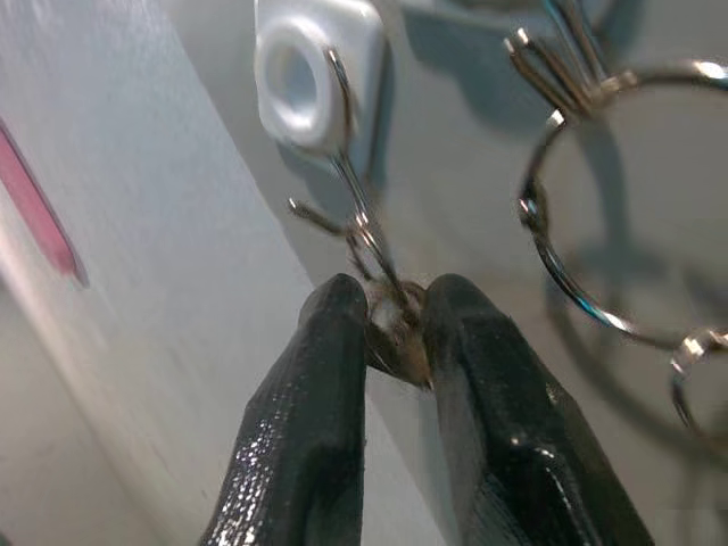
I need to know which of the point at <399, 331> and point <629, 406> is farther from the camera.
the point at <399, 331>
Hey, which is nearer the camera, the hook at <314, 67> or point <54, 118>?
the hook at <314, 67>
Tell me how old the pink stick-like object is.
Can't tell its age from the photo
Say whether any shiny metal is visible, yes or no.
Yes
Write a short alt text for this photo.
Dark gripper fingers near bent metal wire
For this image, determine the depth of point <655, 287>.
~81 mm
